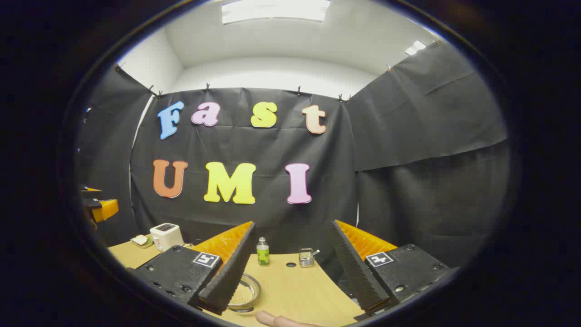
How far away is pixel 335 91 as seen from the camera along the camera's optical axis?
117.8cm

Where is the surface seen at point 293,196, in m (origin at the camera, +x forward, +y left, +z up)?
(0.928, -0.014, -0.213)

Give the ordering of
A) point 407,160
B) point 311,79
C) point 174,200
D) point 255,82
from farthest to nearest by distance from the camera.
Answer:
1. point 311,79
2. point 255,82
3. point 174,200
4. point 407,160

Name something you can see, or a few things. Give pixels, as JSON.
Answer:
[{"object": "small plate", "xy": [141, 240]}, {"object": "table", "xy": [299, 286]}]

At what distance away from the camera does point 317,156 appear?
0.972 metres

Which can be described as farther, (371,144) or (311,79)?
(311,79)

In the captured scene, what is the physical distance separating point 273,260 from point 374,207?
710mm

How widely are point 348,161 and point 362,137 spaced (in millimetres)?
217

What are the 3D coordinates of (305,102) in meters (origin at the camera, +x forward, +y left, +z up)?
(1.065, -0.112, 0.593)

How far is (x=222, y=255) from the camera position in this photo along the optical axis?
80 millimetres

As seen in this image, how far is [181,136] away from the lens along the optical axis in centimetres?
80.0

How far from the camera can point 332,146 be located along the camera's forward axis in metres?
1.017

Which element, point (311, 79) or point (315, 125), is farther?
point (311, 79)

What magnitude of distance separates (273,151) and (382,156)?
691 mm

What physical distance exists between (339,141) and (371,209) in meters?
0.597

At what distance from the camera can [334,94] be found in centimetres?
116.6

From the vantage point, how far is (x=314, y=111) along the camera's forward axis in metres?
1.045

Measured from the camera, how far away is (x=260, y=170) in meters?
0.919
